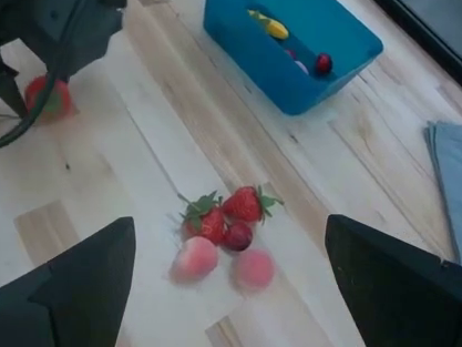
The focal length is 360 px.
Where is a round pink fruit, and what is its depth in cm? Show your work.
Position in the image: (254, 263)
Edges: (254, 248), (254, 289)
Apparent size = 289 - 248 = 41 px
True size ≈ 3.3 cm
Distance = focal length * true size / apparent size = 360 * 3.3 / 41 = 29.0 cm
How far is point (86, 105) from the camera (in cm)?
35.2
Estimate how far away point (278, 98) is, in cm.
39.8
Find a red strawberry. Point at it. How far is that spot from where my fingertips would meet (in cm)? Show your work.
Where the fingertips would meet: pixel (231, 228), depth ≈ 10.9 cm
Red strawberry: pixel (246, 205), depth ≈ 31.1 cm
Forward = object depth - fingertip depth = 31.1 - 10.9 = 20.2 cm
Right of the fingertips ≈ 3.2 cm
Down from the fingertips ≈ 1.4 cm
Distance = sqrt(forward^2 + right^2 + down^2) = sqrt(20.2^2 + 3.2^2 + 1.4^2) = 20.5 cm
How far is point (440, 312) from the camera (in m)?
0.06
